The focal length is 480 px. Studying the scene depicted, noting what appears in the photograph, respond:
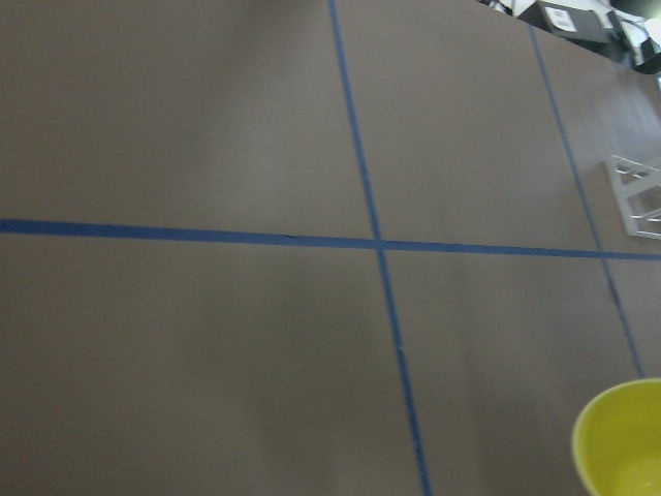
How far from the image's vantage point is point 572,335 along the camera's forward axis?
48.2 centimetres

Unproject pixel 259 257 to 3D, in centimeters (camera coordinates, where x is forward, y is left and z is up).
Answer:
(40.0, 5.9, -0.6)

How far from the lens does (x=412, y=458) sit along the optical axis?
38.2cm

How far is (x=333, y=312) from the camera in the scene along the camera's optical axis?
1.328 feet

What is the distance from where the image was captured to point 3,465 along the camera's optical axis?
0.295 metres

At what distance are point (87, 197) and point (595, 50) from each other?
707 millimetres

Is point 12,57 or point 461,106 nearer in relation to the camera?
point 12,57

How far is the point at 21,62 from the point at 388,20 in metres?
0.379

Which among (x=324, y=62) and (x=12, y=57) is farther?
(x=324, y=62)

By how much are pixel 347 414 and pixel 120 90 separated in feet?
1.087

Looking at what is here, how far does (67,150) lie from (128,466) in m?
0.242

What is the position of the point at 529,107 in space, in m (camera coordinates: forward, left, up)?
(0.589, -0.243, 0.175)

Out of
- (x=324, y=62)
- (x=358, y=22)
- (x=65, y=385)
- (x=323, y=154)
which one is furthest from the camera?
(x=358, y=22)

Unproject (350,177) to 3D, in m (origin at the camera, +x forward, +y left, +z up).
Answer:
(0.461, -0.019, 0.071)

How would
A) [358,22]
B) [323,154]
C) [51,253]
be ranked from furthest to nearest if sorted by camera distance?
[358,22] → [323,154] → [51,253]

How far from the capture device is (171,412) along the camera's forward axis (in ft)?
1.106

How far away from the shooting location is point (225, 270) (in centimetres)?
38.7

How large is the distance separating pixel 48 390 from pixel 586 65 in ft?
2.402

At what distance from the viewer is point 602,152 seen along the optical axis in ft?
1.990

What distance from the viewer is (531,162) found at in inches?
21.80

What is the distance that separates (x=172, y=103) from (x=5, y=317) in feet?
0.714

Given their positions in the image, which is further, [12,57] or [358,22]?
[358,22]

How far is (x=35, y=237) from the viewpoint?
0.348 m
